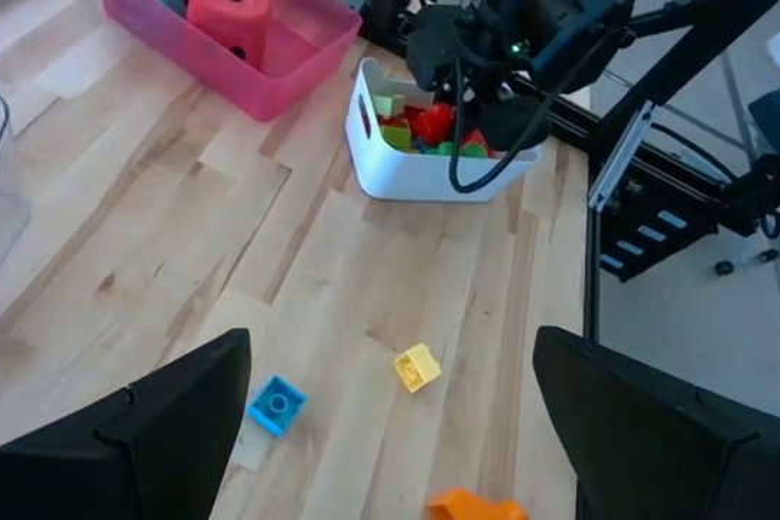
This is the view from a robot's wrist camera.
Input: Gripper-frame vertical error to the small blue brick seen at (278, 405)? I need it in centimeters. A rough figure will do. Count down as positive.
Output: 17
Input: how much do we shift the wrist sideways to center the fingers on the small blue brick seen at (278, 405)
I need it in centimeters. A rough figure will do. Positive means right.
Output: -7
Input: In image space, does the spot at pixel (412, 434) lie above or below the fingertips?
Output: below
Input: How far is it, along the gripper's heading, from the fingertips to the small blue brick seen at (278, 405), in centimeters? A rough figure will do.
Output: 21
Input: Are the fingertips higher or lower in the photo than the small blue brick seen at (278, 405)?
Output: higher
